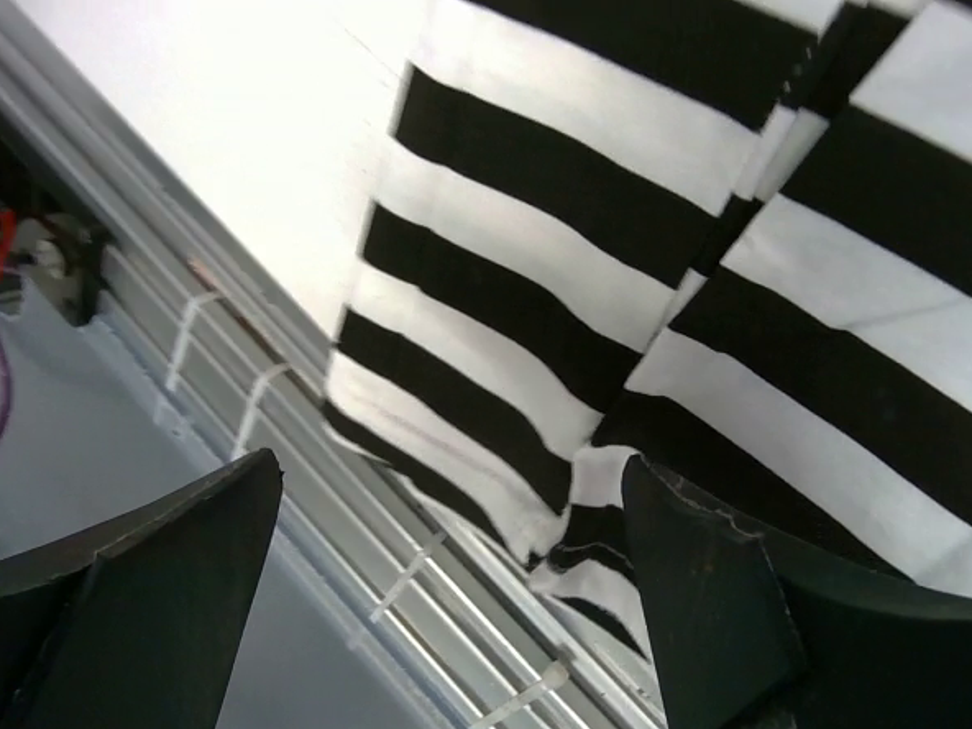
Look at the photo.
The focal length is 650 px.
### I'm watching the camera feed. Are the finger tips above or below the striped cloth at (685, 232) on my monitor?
Below

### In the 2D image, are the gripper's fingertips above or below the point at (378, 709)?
Above

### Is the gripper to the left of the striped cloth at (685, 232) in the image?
Yes

